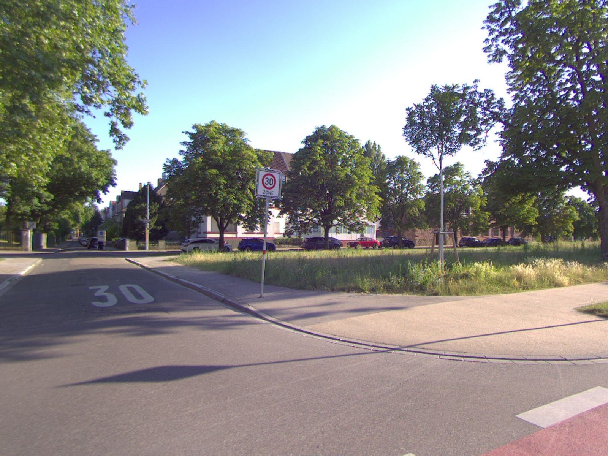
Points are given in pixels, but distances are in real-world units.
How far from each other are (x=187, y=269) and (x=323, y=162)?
23.6 meters

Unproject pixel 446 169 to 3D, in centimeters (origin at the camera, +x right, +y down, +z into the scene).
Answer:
(1810, -716, 4715)

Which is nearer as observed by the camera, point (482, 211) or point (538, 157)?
point (538, 157)

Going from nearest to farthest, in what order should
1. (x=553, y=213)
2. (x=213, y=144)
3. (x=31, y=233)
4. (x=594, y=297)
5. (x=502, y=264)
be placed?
(x=594, y=297)
(x=502, y=264)
(x=213, y=144)
(x=31, y=233)
(x=553, y=213)

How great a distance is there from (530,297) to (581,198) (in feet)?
221

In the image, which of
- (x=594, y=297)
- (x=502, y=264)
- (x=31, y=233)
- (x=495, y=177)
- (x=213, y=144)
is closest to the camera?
(x=594, y=297)

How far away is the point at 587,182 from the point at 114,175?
4936 centimetres

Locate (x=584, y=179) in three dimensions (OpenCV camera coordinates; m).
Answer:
(13.42, -2.24, 17.58)

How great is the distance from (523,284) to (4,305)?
1285cm

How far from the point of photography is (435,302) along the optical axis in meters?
7.87

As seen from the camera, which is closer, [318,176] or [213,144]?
[213,144]

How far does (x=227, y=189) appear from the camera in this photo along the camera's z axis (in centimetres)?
3103

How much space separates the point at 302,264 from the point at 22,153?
1547 centimetres

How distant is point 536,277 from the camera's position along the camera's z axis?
36.2 ft

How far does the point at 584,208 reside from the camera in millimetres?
61910

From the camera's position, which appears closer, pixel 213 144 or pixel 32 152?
pixel 32 152

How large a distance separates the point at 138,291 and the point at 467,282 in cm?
861

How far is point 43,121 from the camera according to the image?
60.3ft

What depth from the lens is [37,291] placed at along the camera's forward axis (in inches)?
395

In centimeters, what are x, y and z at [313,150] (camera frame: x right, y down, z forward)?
(95, -701, 3541)

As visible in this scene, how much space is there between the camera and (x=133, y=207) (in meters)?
43.3

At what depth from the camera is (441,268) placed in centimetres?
1082

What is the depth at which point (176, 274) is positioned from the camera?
45.3 ft
